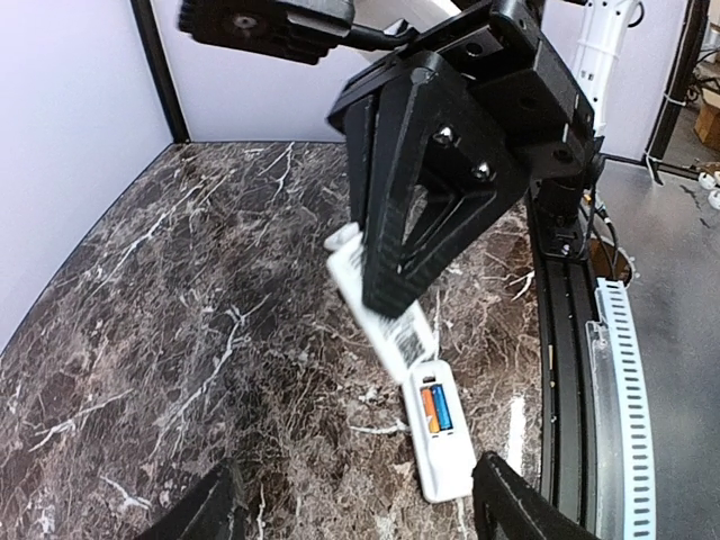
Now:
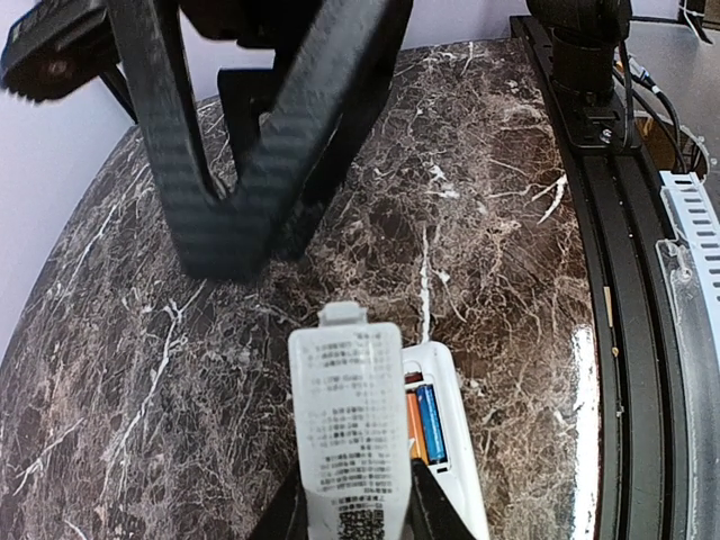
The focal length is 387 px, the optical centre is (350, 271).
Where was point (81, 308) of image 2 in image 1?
[130, 296]
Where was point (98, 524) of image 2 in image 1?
[144, 480]
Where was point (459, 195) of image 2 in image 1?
[462, 273]
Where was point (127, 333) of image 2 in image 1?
[187, 325]
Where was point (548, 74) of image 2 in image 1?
[534, 197]
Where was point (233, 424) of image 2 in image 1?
[293, 403]
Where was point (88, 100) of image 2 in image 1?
[142, 108]
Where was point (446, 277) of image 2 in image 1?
[450, 324]
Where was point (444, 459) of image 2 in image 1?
[451, 427]
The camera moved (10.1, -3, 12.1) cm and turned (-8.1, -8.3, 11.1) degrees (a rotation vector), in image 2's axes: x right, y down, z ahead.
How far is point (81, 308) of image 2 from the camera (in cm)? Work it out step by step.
Match in image 1: (130, 296)
Lens distortion: too large to triangulate
Depth by eye ≈ 38.4 cm
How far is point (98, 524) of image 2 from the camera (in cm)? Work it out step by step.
Match in image 1: (144, 480)
Lens distortion: too large to triangulate
Depth by eye ≈ 23.1 cm
